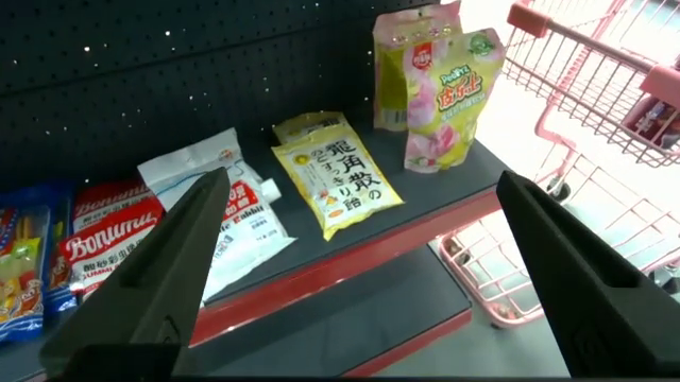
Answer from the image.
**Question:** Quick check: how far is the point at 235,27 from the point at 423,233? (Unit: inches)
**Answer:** 15.9 in.

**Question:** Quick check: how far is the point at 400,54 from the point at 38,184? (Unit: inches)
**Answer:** 22.4 in.

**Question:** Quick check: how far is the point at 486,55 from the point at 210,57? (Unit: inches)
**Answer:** 15.5 in.

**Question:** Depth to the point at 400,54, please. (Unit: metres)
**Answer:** 0.532 m.

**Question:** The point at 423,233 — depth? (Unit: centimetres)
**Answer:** 52.7 cm.

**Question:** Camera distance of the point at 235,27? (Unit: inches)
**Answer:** 19.1 in.

